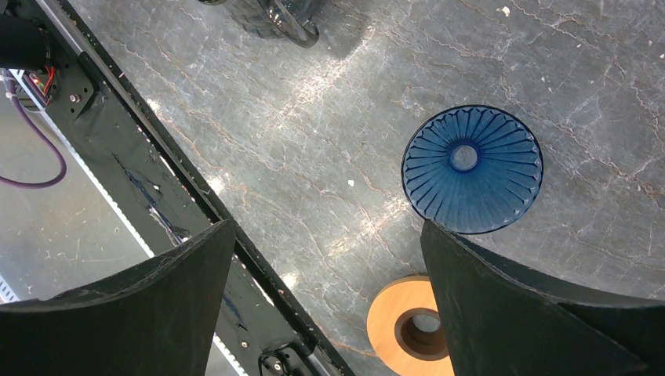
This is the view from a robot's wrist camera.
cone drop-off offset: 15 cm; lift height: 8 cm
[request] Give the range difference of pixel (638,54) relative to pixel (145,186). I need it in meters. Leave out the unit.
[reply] -0.192
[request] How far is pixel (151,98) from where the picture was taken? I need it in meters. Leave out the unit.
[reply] 0.415
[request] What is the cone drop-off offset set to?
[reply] The cone drop-off offset is set to 15 cm.
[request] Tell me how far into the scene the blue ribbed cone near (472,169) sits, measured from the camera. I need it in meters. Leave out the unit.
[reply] 0.311
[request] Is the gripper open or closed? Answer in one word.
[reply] Open
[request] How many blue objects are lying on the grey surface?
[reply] There is one blue object on the grey surface.
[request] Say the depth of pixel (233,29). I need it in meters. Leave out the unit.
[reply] 0.358
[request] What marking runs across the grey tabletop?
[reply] Thin, branching, crack-like veins
